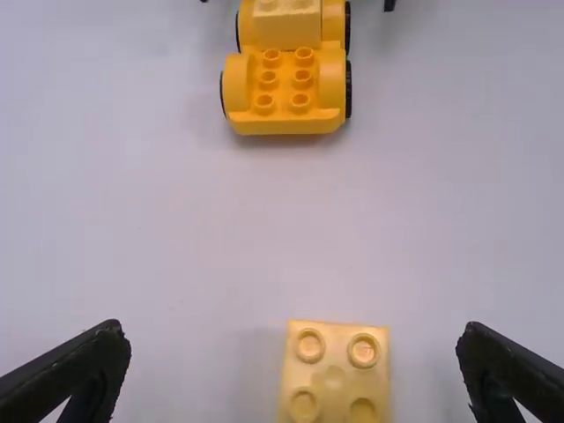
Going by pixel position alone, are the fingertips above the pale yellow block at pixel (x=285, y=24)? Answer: No.
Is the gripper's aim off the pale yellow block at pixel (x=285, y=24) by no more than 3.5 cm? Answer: No
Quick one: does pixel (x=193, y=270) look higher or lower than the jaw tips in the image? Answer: Higher.
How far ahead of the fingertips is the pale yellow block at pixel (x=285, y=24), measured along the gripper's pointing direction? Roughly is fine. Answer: Roughly 12 cm.
